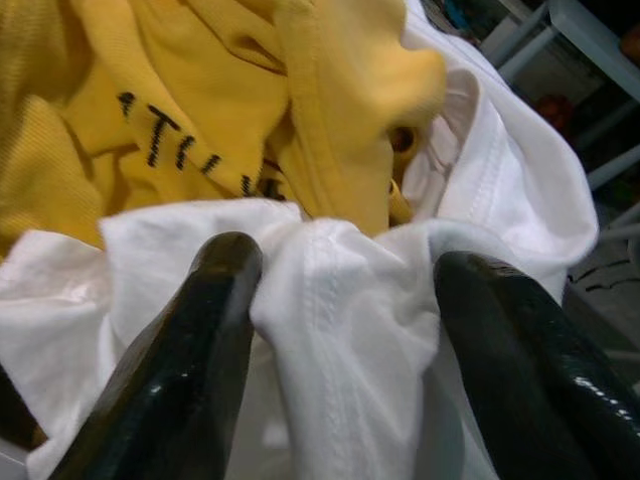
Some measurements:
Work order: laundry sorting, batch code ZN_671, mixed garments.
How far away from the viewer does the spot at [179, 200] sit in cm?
14.6 centimetres

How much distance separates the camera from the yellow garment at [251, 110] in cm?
13.9 centimetres

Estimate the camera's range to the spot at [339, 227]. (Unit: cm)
10.0 centimetres

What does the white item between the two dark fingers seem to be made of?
Woven or knit fabric

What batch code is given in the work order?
The batch code in the work order is ZN_671.

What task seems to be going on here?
Handling clothes with a gripper

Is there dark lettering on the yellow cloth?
Yes, there is dark lettering on the yellow cloth.

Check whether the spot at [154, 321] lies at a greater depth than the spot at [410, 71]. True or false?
false

